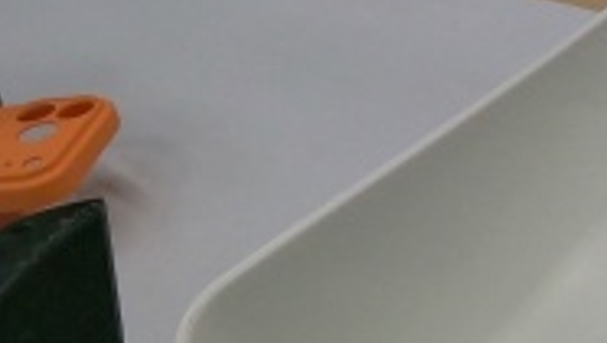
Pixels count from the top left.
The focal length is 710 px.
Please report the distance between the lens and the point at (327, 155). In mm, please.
~347 millimeters
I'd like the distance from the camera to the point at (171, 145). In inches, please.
~14.9 inches
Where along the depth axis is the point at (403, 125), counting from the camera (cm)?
~35.8 centimeters
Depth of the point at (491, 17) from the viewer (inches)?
~17.8 inches
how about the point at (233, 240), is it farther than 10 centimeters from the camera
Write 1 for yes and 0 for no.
1
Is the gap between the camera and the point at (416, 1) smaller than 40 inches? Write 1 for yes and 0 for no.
1
